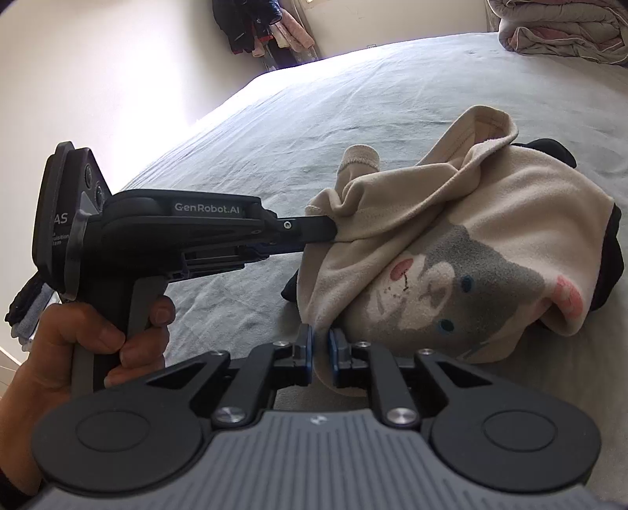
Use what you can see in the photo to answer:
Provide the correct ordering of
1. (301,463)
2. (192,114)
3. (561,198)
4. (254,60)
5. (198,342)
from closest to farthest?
(301,463) < (561,198) < (198,342) < (192,114) < (254,60)

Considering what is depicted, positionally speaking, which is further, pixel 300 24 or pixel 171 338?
pixel 300 24

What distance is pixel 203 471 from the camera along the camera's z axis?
1.52 inches

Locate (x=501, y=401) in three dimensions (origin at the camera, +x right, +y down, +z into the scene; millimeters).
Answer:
(44, 34, 53)

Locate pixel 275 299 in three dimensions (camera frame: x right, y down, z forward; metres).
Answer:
(-0.037, 0.035, 0.263)

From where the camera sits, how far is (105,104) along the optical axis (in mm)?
1269

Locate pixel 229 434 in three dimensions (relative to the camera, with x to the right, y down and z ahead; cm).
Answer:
(-1.8, 3.5, 5.0)

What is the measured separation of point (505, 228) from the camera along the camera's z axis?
11.8 centimetres

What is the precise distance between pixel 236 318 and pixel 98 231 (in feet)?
0.566

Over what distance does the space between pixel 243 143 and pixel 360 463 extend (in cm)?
71.5

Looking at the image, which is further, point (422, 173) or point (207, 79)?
point (207, 79)

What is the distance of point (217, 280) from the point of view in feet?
1.042

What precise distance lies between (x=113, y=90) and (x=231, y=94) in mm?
1065

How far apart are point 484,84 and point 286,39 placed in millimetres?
2233

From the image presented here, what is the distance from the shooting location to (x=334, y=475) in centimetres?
4.0

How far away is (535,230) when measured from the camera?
4.39 inches

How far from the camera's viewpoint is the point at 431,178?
0.470 feet

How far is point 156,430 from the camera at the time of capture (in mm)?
46

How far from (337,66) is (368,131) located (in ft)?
2.786

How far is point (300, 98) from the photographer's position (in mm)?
783

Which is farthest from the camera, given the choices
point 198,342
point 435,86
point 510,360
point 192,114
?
point 192,114

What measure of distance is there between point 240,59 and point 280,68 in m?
0.383

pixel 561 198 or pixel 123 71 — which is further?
pixel 123 71
